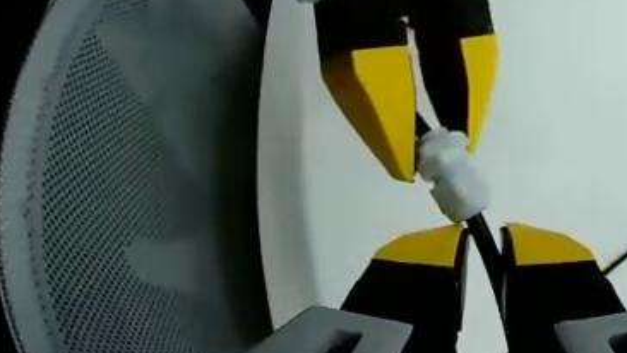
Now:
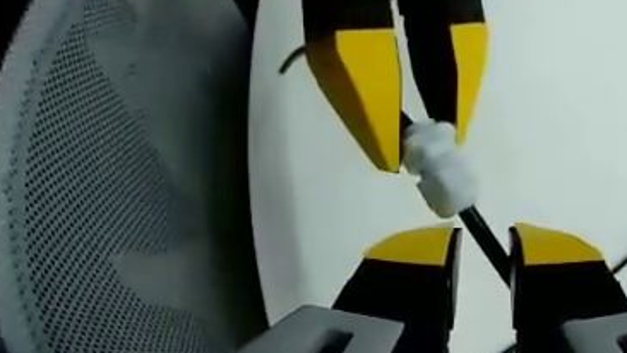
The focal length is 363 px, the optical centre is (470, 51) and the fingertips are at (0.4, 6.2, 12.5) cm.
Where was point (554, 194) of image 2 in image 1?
[561, 200]
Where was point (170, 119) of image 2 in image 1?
[181, 119]
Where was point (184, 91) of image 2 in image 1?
[195, 89]
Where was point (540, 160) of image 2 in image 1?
[549, 166]
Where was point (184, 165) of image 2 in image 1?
[194, 160]
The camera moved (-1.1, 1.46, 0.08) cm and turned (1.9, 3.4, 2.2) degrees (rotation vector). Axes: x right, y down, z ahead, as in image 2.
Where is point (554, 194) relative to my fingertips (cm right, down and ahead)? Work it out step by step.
Same point in image 1: (561, 200)
Lens distortion: too large to triangulate
Estimated depth ≈ 32.5 cm
Right of the camera ≈ 8.1 cm
Down from the camera ≈ 13.9 cm
From the fingertips = (right, down, depth) − fingertips = (8.1, 13.9, 32.5) − (0.4, 6.2, 12.5) = (7.7, 7.7, 20.0) cm
Would closing now pinch that exact spot? no
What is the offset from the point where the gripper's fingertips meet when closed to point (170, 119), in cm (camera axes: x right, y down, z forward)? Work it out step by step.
Same point in image 1: (181, 119)
Lens distortion: too large to triangulate
Estimated depth ≈ 19.5 cm
Right of the camera ≈ -22.0 cm
Down from the camera ≈ 5.0 cm
From the fingertips = (right, down, depth) − fingertips = (-22.0, 5.0, 19.5) − (0.4, 6.2, 12.5) = (-22.4, -1.2, 7.0) cm
Would closing now pinch that exact spot? no
